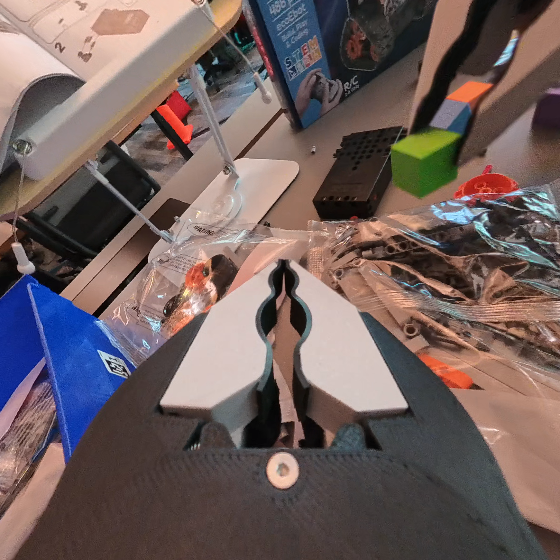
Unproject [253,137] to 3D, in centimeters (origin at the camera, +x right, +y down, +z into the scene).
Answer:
(-4.6, -25.3, 47.4)

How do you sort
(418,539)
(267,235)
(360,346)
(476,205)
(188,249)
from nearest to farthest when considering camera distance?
(418,539) → (360,346) → (476,205) → (267,235) → (188,249)

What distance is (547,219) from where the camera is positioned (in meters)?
0.164

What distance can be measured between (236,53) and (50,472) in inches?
185.04

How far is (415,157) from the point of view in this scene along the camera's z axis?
140 mm

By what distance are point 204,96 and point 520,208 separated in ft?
1.027

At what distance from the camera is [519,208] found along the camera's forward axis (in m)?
0.168

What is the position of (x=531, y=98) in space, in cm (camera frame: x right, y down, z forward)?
(11.0, -7.9, 11.5)

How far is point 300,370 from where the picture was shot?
72 mm

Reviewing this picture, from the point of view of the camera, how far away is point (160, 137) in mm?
3703

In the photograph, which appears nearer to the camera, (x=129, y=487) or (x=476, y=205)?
(x=129, y=487)

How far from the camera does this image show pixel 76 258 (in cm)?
143.2

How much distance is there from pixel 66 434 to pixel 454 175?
0.244m

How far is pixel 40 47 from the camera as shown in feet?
0.683

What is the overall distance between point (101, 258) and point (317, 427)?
0.500 metres

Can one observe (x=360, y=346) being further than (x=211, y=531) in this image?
Yes

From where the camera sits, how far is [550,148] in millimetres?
203

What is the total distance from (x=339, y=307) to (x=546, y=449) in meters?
0.102

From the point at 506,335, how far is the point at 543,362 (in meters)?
0.018

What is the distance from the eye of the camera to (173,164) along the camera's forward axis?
2842 mm

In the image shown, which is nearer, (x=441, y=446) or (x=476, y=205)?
(x=441, y=446)

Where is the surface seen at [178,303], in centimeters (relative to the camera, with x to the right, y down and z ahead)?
(-10.4, 2.5, 26.9)

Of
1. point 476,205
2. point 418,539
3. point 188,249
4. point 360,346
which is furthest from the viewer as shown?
point 188,249
